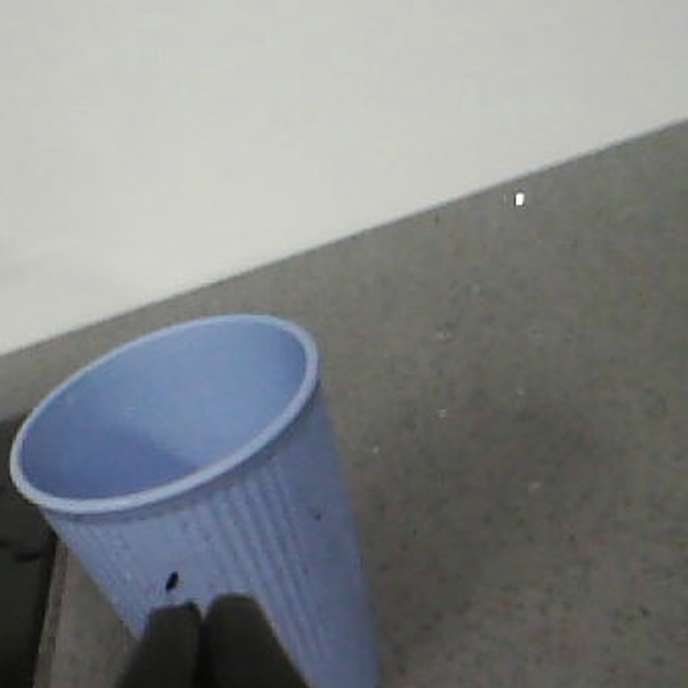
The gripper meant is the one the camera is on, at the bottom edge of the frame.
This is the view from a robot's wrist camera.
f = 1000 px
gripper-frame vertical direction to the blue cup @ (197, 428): Down.
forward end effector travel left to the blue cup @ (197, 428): 0.176 meters.
